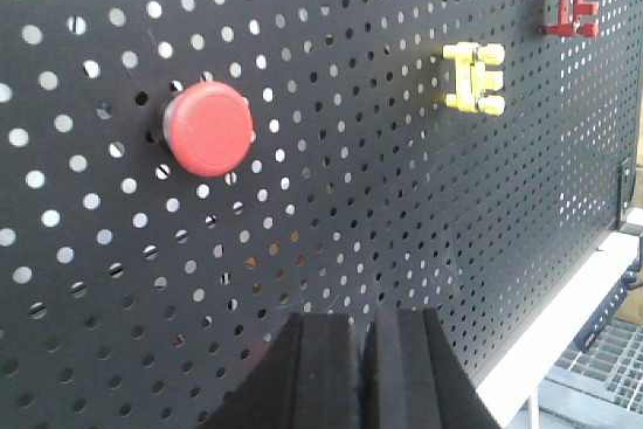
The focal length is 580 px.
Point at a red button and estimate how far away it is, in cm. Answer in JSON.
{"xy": [208, 126], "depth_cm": 23.3}
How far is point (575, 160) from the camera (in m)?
0.60
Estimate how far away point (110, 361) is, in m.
0.24
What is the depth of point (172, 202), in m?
0.25
